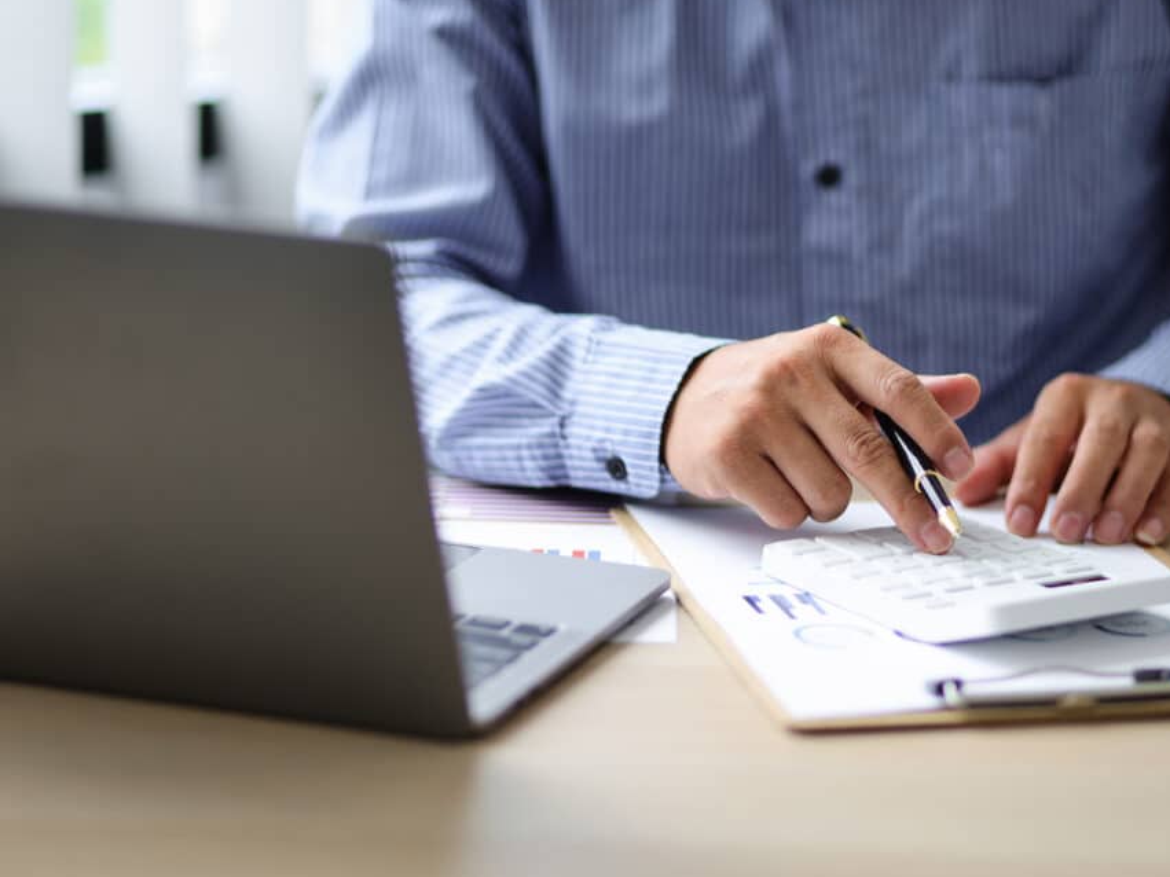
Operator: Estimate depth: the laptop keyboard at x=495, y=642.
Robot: Roughly 918 millimetres.
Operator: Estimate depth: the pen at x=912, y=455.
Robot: Roughly 1042 millimetres.
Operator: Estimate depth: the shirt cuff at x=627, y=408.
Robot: Roughly 1167 millimetres.
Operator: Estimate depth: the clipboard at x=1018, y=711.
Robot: Roughly 884 millimetres.
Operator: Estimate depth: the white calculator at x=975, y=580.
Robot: Roughly 973 millimetres.
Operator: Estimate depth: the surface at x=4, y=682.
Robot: Roughly 898 millimetres.
